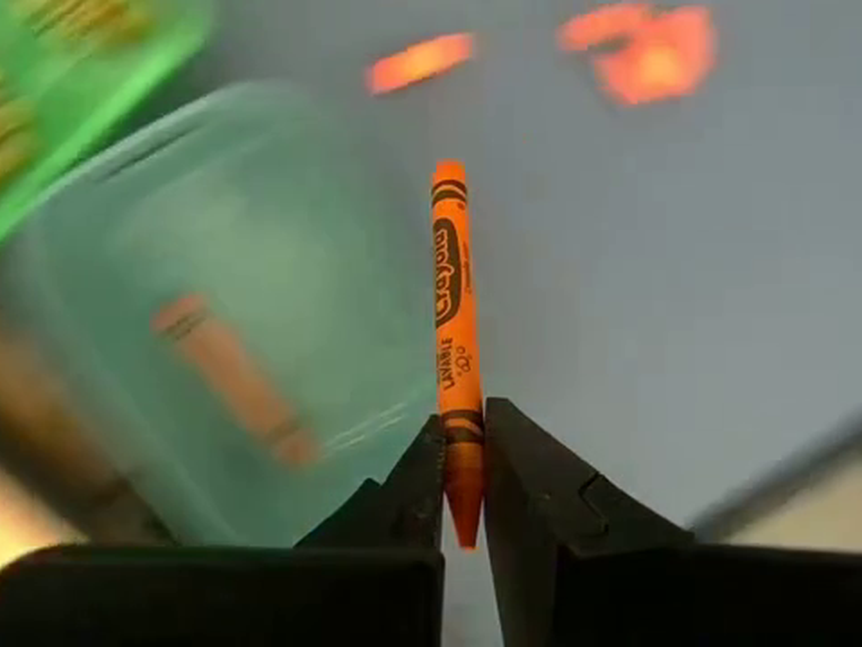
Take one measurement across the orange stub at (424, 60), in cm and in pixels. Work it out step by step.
Actual size ~ 4.1 cm
Opposite edges: (368, 81), (473, 42)
Size in pixels = sqrt((473 - 368)**2 + (81 - 42)**2) = 112 px
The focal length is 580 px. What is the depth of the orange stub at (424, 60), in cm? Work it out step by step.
Depth = focal length * actual size / size in pixels = 580 * 4.1 / 112 = 21.2 cm
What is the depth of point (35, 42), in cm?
19.6
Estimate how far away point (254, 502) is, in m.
0.257
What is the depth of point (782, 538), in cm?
31.2
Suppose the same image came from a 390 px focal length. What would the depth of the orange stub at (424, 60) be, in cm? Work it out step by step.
Depth = focal length * actual size / size in pixels = 390 * 4.1 / 112 = 14.3 cm
